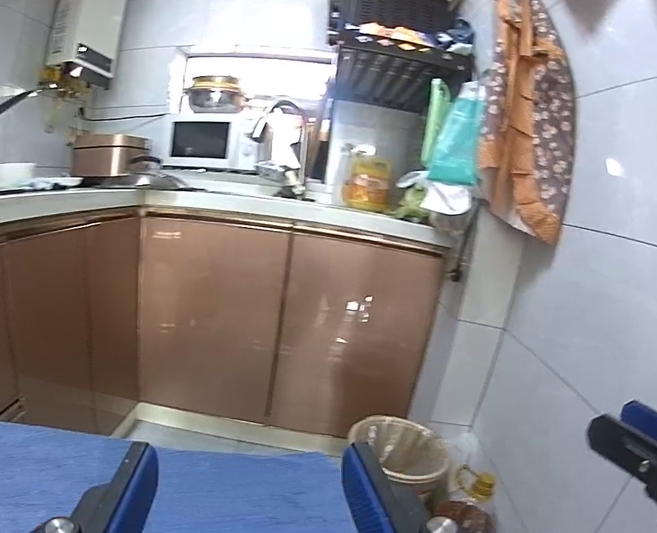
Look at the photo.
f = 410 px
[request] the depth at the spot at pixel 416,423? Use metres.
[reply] 1.151 m.
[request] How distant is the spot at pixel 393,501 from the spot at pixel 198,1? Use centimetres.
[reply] 202.2 cm.
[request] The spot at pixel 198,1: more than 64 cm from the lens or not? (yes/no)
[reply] Yes.
